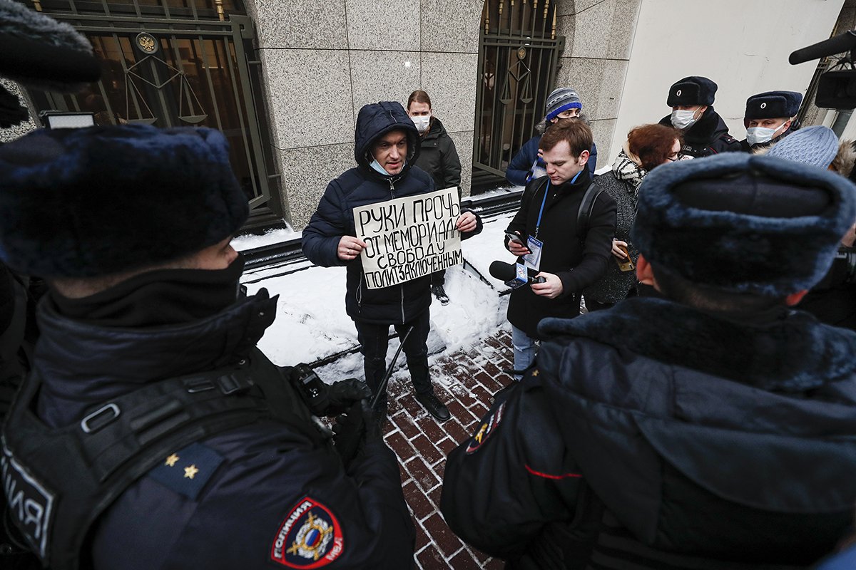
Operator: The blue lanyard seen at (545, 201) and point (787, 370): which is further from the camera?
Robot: The blue lanyard seen at (545, 201) is further away.
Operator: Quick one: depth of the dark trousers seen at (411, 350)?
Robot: It's about 7.7 ft away.
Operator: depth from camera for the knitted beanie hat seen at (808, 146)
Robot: The depth is 6.1 ft.
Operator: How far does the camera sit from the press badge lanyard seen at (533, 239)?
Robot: The camera is 7.1 ft from the press badge lanyard seen at (533, 239).
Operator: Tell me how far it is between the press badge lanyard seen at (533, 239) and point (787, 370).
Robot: That's roughly 4.4 ft.
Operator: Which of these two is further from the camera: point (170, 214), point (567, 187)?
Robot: The farther one is point (567, 187).
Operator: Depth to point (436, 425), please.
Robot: Roughly 7.7 ft from the viewpoint.
